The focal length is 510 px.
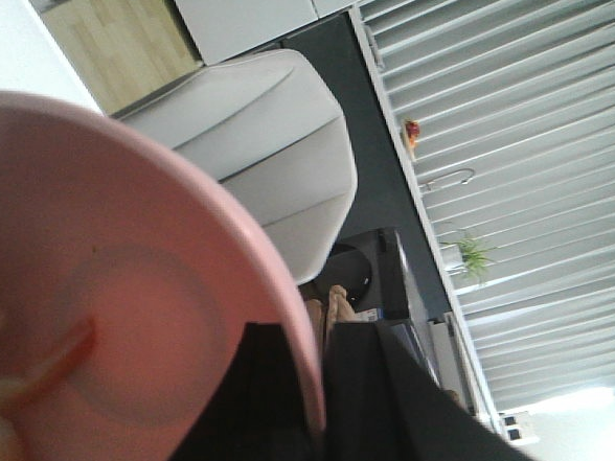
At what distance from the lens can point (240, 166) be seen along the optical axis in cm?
104.8

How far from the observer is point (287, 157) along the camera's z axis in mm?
1057

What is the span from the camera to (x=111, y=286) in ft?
0.52

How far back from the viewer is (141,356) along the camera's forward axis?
160 mm

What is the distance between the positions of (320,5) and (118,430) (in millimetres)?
2806

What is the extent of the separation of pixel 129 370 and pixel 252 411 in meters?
0.09

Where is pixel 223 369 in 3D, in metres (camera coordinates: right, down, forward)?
(-0.025, 0.041, 0.153)

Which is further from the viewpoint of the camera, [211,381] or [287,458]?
[211,381]

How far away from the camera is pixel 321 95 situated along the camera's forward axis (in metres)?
1.03

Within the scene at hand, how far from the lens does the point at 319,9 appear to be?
2695mm

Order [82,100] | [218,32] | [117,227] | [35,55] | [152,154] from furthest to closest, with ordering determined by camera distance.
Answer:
1. [218,32]
2. [82,100]
3. [35,55]
4. [117,227]
5. [152,154]

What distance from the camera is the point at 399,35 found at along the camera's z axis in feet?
10.96

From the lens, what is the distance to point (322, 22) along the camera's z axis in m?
2.88

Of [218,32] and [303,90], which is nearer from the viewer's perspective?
[303,90]

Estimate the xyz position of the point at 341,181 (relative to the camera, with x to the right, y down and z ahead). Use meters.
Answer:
(0.072, -0.104, 1.086)

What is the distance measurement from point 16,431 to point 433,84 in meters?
3.60

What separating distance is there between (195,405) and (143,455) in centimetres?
2.3

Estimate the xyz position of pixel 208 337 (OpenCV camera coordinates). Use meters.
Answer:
(-0.029, 0.032, 0.154)

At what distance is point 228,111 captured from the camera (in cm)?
94.7

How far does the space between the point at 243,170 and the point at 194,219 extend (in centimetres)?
93.4

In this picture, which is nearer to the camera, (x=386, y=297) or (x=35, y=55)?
(x=35, y=55)

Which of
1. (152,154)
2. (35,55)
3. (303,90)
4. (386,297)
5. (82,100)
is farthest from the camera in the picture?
(386,297)
